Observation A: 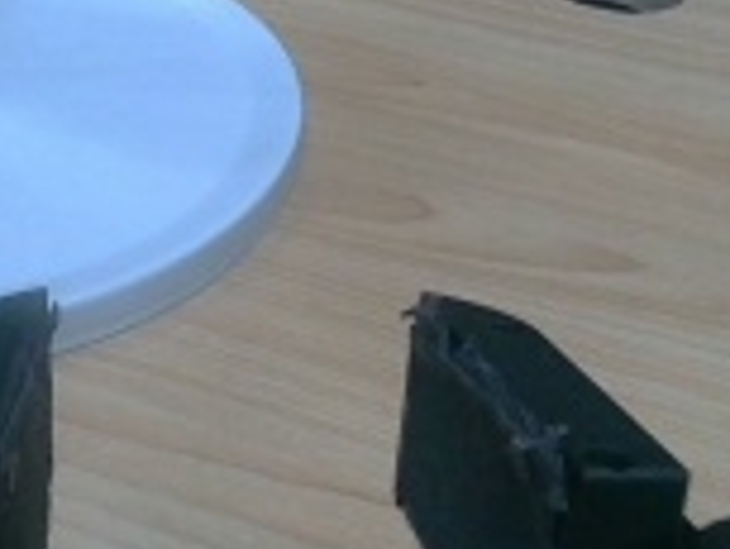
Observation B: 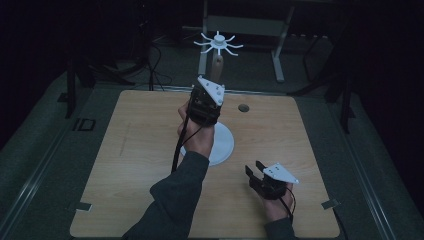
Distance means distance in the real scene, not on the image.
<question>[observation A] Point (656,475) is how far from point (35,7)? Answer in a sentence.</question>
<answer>I'd say 28.5cm.</answer>
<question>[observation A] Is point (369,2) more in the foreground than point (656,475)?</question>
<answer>no</answer>
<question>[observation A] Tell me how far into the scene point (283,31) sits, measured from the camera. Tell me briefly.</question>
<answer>Roughly 34.5cm from the viewpoint.</answer>
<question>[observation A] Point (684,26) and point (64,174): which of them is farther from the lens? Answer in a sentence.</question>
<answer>Point (684,26) is further away.</answer>
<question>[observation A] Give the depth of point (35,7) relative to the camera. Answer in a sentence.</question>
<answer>Its depth is about 31.6cm.</answer>
